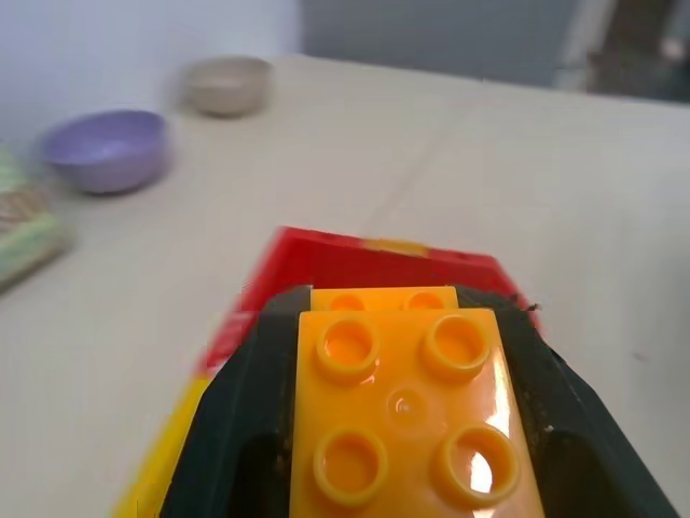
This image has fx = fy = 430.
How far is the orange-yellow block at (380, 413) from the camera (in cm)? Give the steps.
True span: about 3.1 cm
Opposite edges: (295, 413), (518, 413)
Apparent span = 518 - 295 = 223 px
Distance = focal length * true span / apparent span = 430 * 3.1 / 223 = 6.0 cm
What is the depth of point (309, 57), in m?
0.845
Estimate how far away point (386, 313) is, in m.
0.068
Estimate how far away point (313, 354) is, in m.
0.065
